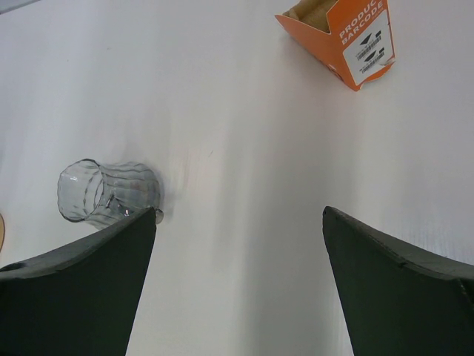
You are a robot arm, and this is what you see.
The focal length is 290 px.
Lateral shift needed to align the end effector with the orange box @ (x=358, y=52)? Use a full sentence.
The horizontal offset in the image from the tool tip to the orange box @ (x=358, y=52) is 10.9 cm right.

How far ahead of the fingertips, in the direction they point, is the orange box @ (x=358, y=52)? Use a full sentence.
The forward distance from the fingertips along the gripper's axis to the orange box @ (x=358, y=52) is 17.6 cm.

